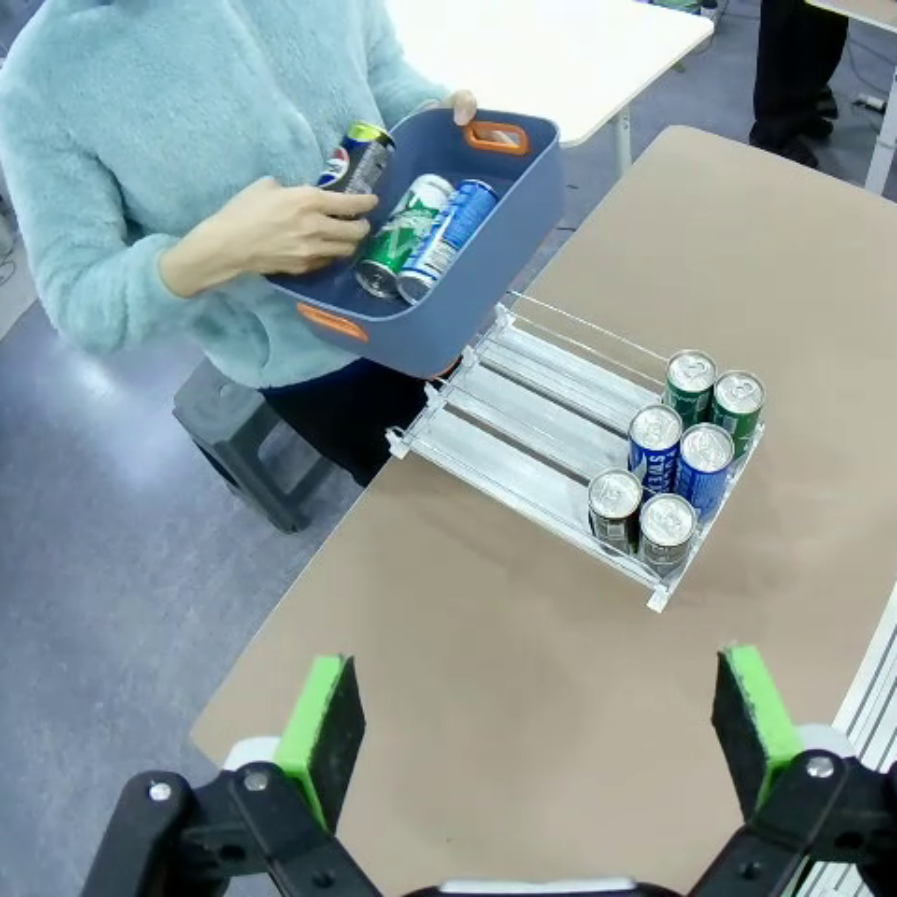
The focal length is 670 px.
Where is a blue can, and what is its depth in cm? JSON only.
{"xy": [709, 447], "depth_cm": 61.7}
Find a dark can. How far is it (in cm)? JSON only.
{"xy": [359, 159], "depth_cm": 62.8}
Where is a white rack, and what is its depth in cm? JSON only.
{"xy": [529, 419], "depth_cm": 81.4}
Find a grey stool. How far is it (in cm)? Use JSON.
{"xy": [227, 415], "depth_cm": 147.8}
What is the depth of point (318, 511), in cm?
179.9
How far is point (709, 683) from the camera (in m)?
0.652
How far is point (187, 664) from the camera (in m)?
1.628
